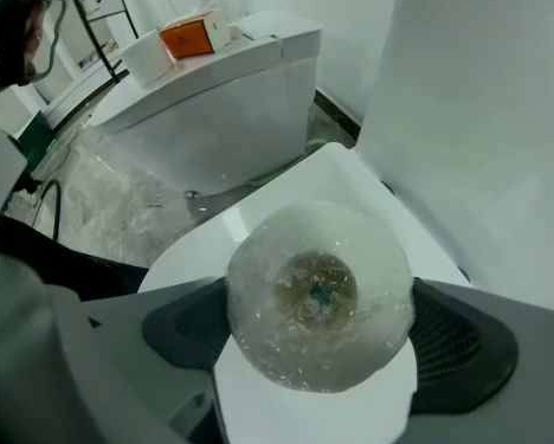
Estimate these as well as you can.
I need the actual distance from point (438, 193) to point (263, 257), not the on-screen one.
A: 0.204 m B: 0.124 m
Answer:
A: 0.204 m
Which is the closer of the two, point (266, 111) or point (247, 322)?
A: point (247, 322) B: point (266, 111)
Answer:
A: point (247, 322)
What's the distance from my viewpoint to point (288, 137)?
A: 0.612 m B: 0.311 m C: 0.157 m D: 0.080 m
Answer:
A: 0.612 m
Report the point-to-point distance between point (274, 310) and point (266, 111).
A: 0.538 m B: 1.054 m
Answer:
A: 0.538 m
